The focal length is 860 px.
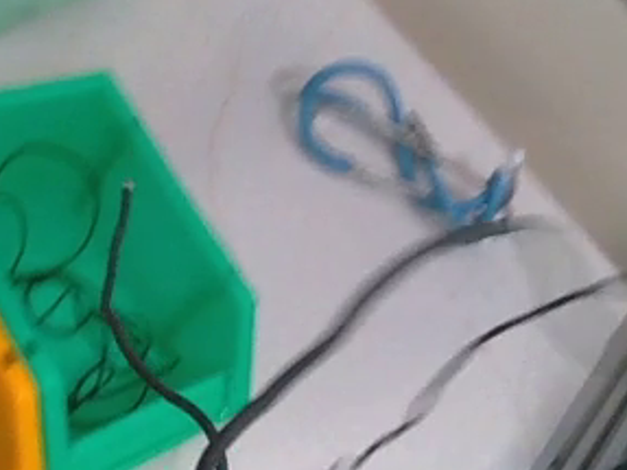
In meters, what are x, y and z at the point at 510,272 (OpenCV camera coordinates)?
(0.143, 0.028, 0.657)

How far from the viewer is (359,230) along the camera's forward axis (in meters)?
0.591

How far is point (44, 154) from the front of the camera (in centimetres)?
42.8

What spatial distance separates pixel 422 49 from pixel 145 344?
47.5 cm

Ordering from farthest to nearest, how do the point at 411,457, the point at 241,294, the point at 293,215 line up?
the point at 293,215, the point at 411,457, the point at 241,294

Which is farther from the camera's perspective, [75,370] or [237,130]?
[237,130]

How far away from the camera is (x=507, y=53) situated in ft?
2.543

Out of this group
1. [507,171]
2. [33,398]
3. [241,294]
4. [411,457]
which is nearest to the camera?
[33,398]

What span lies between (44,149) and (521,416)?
13.92 inches

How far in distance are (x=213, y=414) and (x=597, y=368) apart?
14.09 inches

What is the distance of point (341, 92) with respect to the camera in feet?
2.155

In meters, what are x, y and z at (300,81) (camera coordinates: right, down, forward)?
(-0.011, -0.112, 0.643)

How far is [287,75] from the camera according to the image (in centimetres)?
63.8

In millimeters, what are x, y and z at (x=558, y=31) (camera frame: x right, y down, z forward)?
(198, -165, 746)

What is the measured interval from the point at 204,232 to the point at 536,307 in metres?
0.329

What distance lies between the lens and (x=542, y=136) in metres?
0.786

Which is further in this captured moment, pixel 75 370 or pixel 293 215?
pixel 293 215

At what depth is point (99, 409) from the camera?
1.342ft

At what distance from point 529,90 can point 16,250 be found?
0.502 m

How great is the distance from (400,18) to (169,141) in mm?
353

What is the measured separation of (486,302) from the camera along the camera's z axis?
0.624 meters

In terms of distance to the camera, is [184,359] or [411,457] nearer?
[184,359]

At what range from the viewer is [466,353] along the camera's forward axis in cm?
58.5
